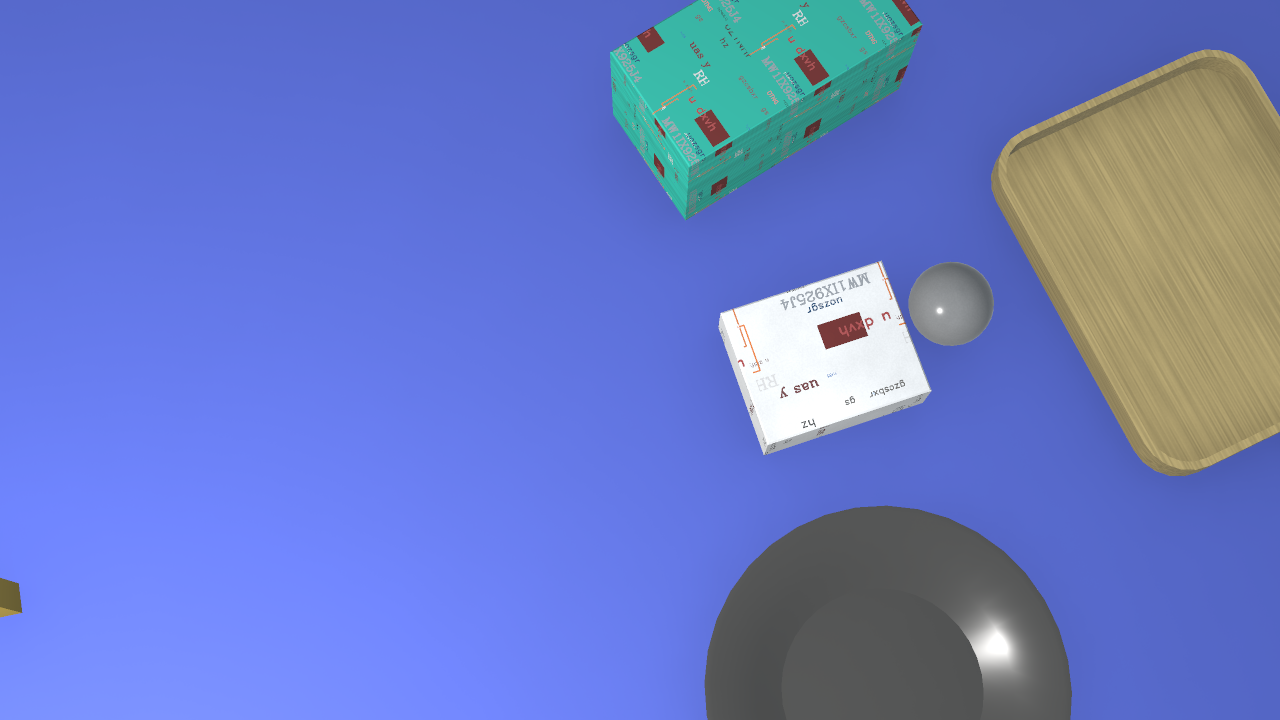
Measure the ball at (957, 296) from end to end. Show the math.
Physical span ≈ 3.9 cm
Edges: (921, 333), (980, 274)
Span in pixels = √((980 − 921)² + (333 − 274)²) = 83 px
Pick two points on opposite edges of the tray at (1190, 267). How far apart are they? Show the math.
Physical span ≈ 18.3 cm
Edges: (1106, 93), (1272, 435)
Span in pixels = √((1272 − 1106)² + (435 − 93)²) = 380 px
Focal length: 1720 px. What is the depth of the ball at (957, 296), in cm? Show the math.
Depth = focal length × physical span / span in pixels = 1720 × 3.9 / 83 = 80.8 cm
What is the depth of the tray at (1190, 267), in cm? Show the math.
Depth = focal length × physical span / span in pixels = 1720 × 18.3 / 380 = 82.8 cm
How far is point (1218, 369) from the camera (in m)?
0.822
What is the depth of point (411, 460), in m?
0.816
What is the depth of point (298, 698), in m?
0.790
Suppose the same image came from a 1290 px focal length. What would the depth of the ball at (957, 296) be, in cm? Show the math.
Depth = focal length × physical span / span in pixels = 1290 × 3.9 / 83 = 60.6 cm
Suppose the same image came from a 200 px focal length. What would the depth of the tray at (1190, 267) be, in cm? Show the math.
Depth = focal length × physical span / span in pixels = 200 × 18.3 / 380 = 9.6 cm
